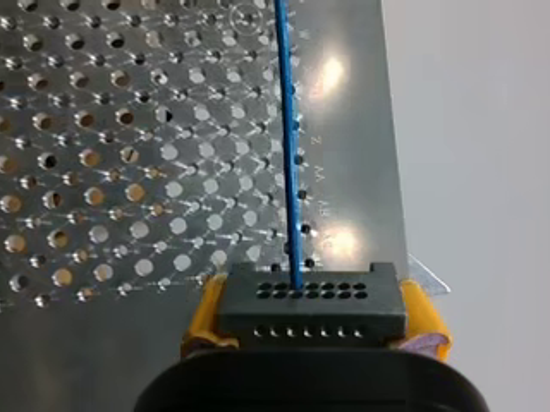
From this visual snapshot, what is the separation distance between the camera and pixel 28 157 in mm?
272

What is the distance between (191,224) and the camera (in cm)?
28.5

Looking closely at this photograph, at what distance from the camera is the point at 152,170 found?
0.931 feet

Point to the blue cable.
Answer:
(287, 146)

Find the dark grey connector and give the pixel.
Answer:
(311, 301)

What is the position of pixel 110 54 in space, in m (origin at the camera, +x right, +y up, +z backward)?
(-0.086, 0.080, -0.280)

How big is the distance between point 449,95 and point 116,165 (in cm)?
21.8

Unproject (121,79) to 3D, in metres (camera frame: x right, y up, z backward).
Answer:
(-0.081, 0.067, -0.282)

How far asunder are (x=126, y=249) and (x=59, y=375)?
0.234 feet

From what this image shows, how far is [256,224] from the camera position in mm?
291

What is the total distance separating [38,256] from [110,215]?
4.0 centimetres

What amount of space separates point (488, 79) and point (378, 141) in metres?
0.107

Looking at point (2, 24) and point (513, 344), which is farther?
point (513, 344)

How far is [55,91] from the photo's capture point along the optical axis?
0.902 feet

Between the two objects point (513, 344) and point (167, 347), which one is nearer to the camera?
point (167, 347)

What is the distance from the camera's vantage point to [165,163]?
0.283 metres

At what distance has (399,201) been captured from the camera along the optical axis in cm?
30.7

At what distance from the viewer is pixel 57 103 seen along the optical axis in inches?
10.85
